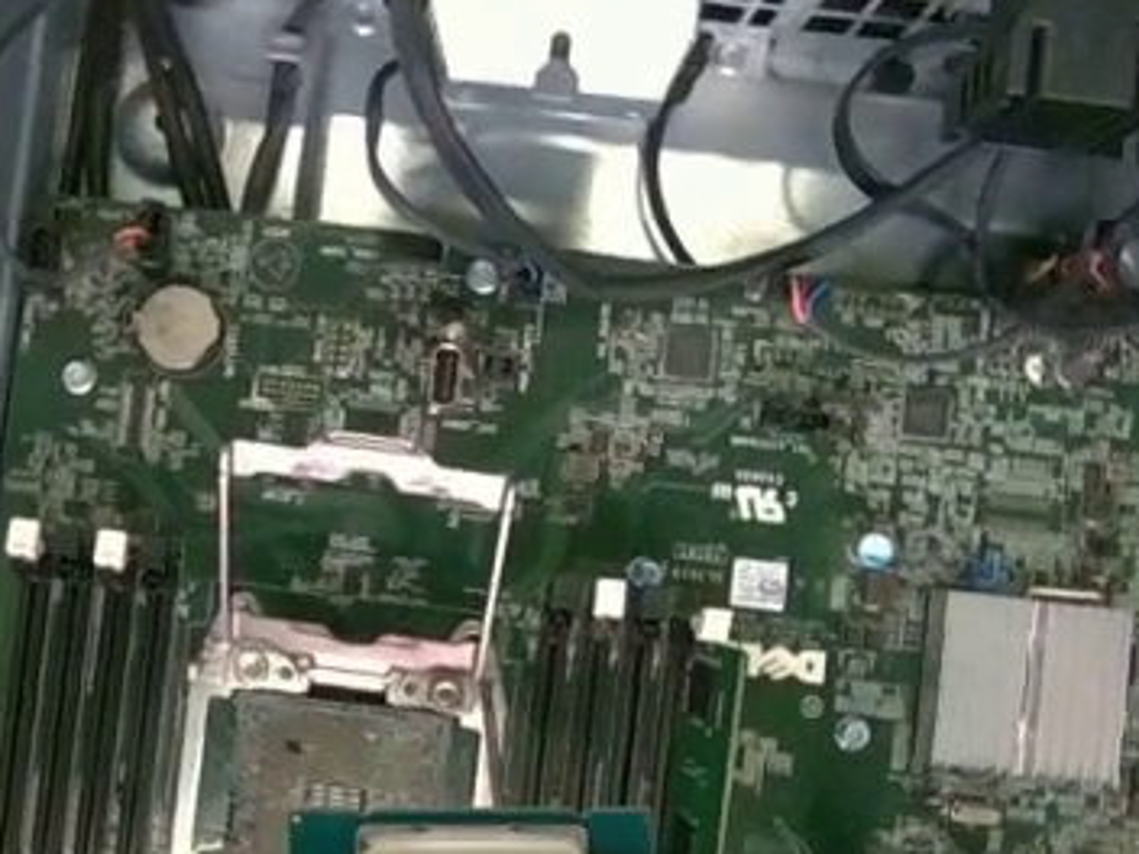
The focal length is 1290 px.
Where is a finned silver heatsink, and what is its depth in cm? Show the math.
Position in the image: (1027, 690)
Edges: (928, 677), (1127, 697)
Apparent size = √((1127 − 928)² + (697 − 677)²) = 200 px
Actual size ≈ 4.6 cm
Depth = focal length × actual size / apparent size = 1290 × 4.6 / 200 = 29.7 cm
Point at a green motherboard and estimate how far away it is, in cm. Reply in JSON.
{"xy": [745, 574], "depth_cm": 30.7}
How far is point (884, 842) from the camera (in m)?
0.303
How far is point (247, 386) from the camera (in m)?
0.311
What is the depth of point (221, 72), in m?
0.332
